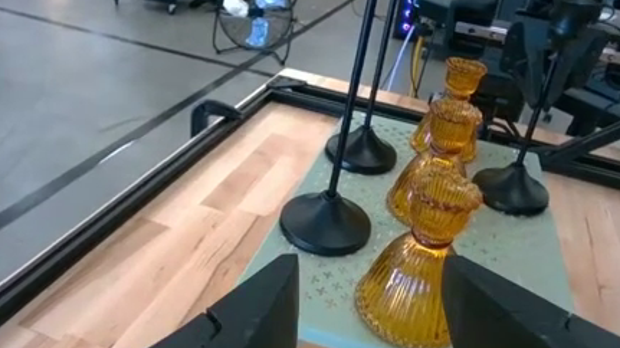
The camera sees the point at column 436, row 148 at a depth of 33.8cm.
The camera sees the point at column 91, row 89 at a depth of 246.9cm.
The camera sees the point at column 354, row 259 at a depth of 31.0cm.
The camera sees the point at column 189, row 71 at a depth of 279.4cm.
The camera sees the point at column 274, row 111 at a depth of 76.3cm.
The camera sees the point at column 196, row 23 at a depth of 337.8cm.
